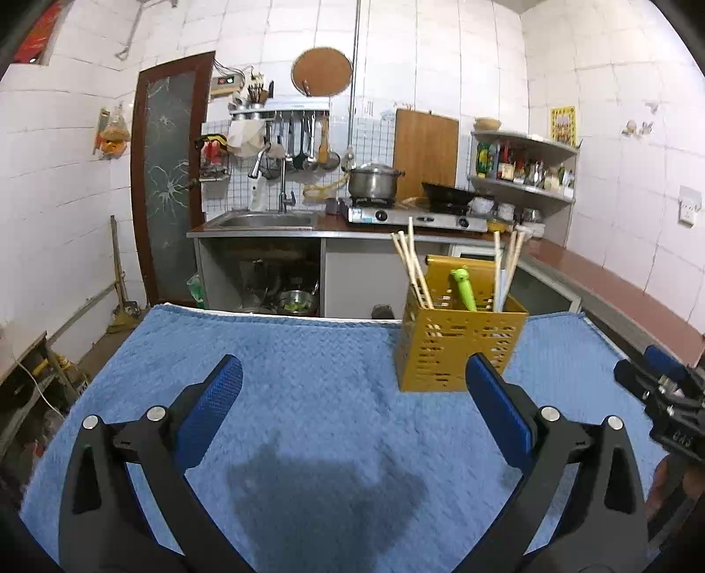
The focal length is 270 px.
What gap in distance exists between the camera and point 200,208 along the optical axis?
1.547 m

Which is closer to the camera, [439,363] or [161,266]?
[439,363]

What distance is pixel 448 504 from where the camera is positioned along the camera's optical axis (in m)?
0.185

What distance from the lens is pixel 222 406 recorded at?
0.277 feet

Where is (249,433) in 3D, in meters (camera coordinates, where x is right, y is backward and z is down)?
(-0.114, -0.254, 0.170)

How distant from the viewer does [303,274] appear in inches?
62.93

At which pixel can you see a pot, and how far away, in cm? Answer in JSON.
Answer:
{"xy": [375, 181], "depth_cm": 123.4}

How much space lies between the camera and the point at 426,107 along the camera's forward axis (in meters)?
1.445

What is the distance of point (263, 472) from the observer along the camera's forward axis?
21.2 centimetres

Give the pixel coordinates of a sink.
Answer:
(265,219)

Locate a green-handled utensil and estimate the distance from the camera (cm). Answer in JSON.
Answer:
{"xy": [464, 289], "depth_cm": 34.2}

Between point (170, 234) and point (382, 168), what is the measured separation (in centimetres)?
150.3

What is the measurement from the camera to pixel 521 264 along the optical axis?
1095 mm

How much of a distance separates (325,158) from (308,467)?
1.507 meters

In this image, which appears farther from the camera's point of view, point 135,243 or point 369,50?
point 135,243

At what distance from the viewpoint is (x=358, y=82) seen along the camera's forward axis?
1.346m

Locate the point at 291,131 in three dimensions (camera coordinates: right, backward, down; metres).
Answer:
(-0.347, -1.372, -0.862)

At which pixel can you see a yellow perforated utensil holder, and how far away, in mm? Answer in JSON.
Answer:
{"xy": [458, 348], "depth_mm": 311}

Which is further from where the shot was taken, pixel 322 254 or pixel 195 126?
pixel 195 126

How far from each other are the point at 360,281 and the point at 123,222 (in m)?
1.839

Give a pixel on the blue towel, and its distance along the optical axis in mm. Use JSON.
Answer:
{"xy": [309, 397], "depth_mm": 319}

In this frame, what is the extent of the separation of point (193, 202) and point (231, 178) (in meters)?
0.321
